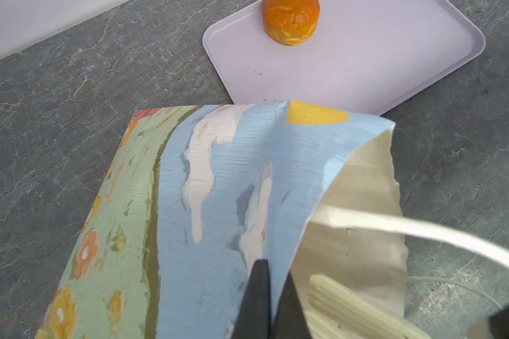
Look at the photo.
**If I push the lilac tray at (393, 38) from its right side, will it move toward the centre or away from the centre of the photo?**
toward the centre

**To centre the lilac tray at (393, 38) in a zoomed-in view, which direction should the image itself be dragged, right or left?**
left

